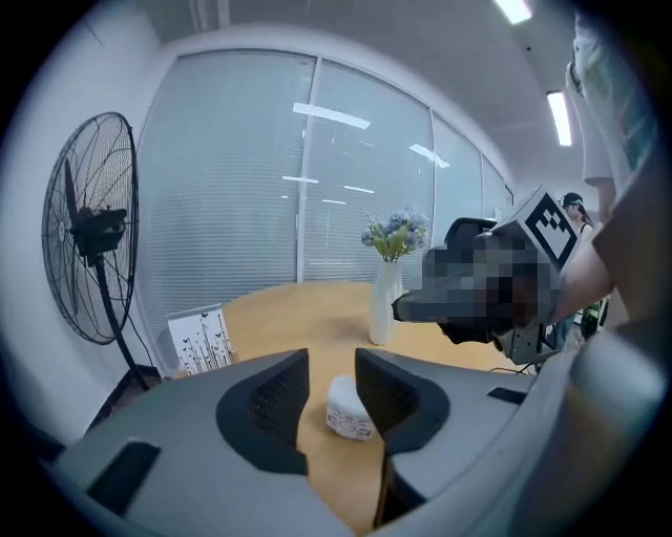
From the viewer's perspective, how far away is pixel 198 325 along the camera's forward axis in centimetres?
19.9

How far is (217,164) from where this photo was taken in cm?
65.2

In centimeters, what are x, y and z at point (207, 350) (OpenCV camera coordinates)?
(-21.4, 13.7, 20.1)

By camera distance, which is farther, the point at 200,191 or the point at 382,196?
the point at 382,196

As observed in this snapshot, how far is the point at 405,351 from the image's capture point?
13.65 inches

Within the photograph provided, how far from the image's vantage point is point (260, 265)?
847mm

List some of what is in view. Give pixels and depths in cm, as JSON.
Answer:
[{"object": "container", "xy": [348, 408], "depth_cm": 14.6}]

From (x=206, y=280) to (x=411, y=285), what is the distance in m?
1.45

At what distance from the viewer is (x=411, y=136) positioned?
1.02 meters

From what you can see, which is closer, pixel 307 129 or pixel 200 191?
pixel 200 191

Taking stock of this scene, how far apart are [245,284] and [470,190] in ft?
7.92

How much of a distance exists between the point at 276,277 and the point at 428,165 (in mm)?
1522

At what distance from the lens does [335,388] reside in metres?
0.17

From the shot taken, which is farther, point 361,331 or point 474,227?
point 474,227

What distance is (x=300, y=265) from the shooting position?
3.006 feet

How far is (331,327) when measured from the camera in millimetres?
451

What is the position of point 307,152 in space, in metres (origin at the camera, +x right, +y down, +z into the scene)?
(-0.173, -0.681, 0.798)

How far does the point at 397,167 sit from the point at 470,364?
49.02 inches
